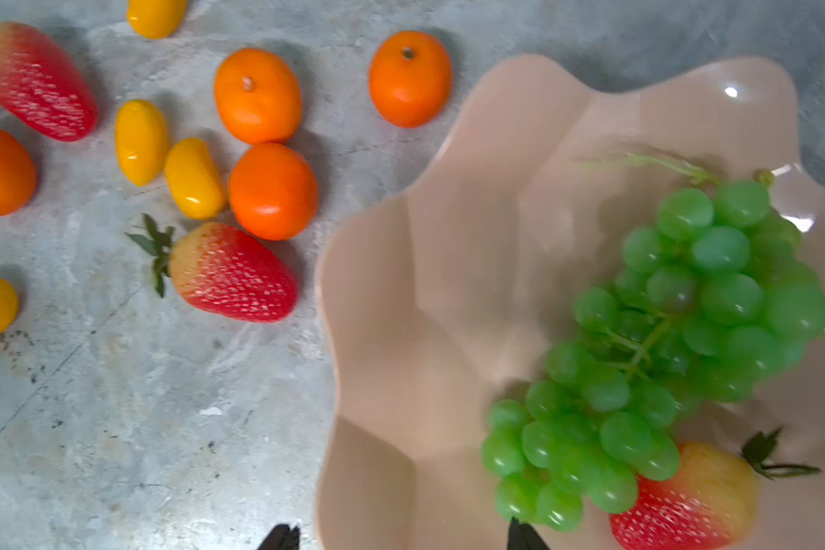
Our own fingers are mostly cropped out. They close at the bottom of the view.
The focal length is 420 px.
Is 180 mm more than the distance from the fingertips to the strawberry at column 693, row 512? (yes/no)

Yes

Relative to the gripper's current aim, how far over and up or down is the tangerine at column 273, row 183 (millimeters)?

Left: 57 mm, up: 51 mm

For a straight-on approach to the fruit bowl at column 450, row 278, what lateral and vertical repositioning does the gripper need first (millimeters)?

Right: 26 mm, up: 12 mm

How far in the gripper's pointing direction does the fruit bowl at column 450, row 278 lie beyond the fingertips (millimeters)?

122 mm

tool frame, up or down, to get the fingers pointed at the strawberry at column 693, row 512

Down

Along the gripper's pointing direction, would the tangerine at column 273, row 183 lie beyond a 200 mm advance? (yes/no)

No

